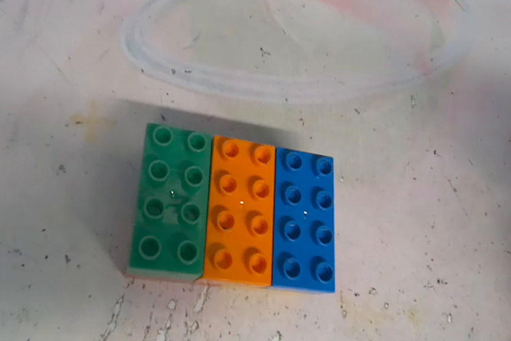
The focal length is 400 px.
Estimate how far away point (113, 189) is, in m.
0.214
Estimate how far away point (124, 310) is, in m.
0.198
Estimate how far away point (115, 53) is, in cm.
23.7
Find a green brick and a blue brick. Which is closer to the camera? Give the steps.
Green brick: at (170, 218), depth ≈ 17.7 cm
Blue brick: at (304, 171), depth ≈ 20.0 cm
Depths: 17.7 < 20.0
Closer to the camera: green brick
